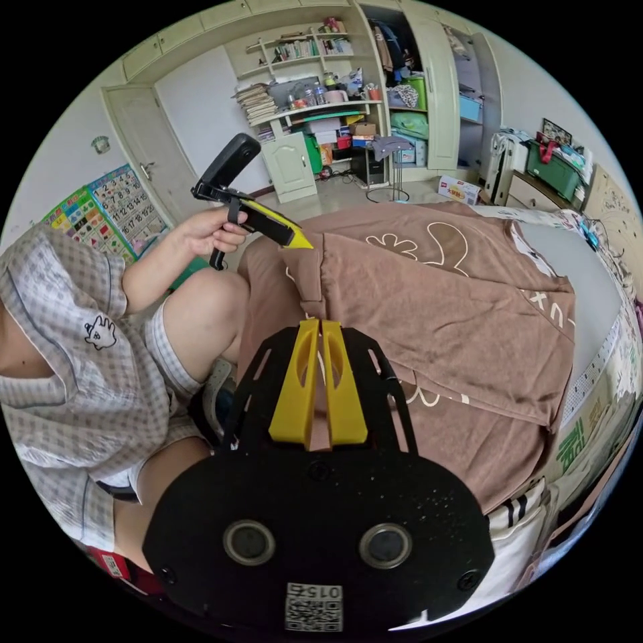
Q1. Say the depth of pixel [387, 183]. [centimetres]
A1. 166.2 centimetres.

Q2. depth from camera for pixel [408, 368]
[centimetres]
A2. It's roughly 22.7 centimetres from the lens.

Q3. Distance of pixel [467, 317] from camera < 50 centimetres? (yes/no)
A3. yes

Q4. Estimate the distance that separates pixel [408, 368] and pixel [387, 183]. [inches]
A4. That's roughly 88.7 inches.

